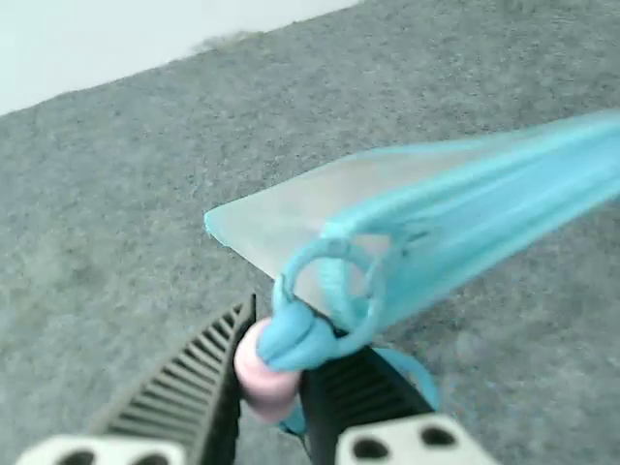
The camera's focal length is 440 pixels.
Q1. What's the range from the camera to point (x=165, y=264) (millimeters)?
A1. 265 millimeters.

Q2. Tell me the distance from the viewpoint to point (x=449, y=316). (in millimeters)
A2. 214 millimeters.

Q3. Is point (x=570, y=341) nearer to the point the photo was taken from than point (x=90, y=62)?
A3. Yes.

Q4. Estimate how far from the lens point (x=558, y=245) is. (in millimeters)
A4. 224 millimeters.

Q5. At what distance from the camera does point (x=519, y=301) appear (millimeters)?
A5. 215 millimeters.

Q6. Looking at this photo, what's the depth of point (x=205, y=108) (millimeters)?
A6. 341 millimeters.

